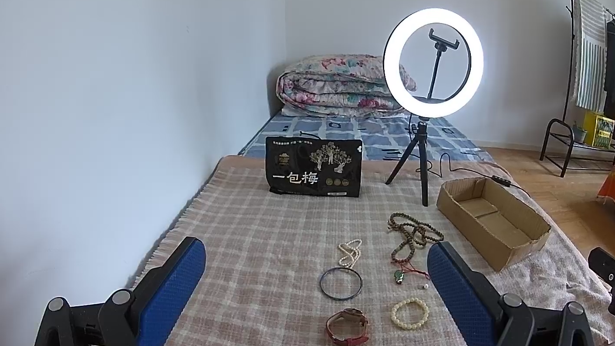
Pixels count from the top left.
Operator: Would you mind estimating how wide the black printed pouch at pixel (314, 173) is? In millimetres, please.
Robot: 143 millimetres
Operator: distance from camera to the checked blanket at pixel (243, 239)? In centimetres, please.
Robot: 51.4 centimetres
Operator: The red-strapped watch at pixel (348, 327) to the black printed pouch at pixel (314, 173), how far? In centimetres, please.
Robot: 38.7 centimetres
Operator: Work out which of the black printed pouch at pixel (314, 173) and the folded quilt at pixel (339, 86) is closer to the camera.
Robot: The black printed pouch
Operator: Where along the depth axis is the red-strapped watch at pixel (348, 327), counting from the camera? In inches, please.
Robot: 13.3 inches
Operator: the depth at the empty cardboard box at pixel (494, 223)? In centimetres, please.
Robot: 51.9 centimetres
